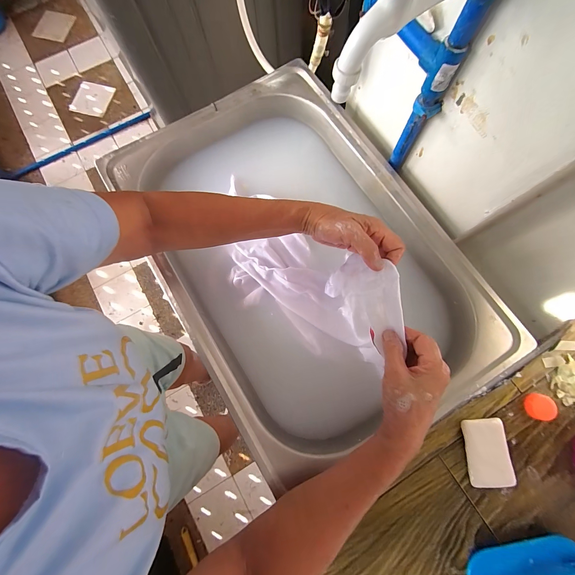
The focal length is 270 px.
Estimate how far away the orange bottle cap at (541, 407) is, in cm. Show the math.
Edge pixels: (523, 407), (558, 407)
True size ≈ 4.4 cm
Size in the image = 558 − 523 = 35 px
Depth = focal length × true size / size in the image = 270 × 4.4 / 35 = 33.9 cm
